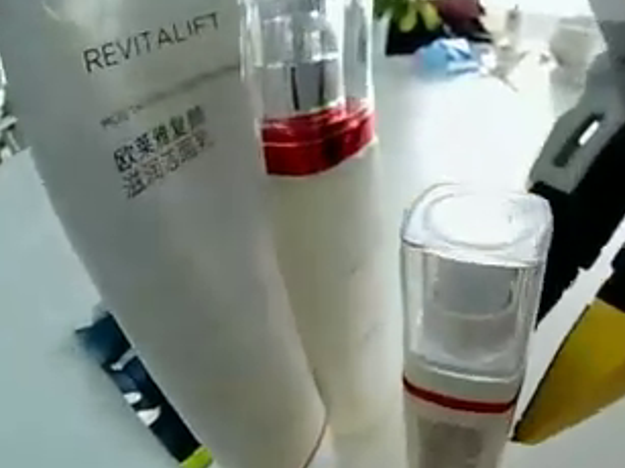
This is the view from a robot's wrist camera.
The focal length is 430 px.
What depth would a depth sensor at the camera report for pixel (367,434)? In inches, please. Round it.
7 inches
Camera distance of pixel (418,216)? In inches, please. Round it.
3 inches
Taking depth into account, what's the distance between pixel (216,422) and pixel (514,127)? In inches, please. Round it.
20 inches
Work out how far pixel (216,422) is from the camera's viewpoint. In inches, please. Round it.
4 inches
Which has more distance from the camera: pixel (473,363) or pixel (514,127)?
pixel (514,127)
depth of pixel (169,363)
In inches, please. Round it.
3 inches
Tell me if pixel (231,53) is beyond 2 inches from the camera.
yes
